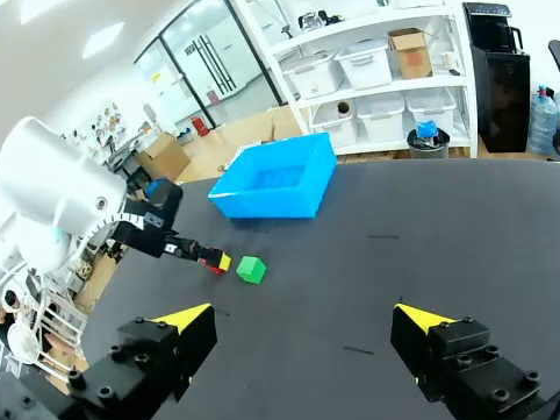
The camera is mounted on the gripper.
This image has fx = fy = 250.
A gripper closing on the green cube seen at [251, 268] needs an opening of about 4.3 cm.
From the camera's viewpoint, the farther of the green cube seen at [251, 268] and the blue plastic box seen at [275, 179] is the blue plastic box.
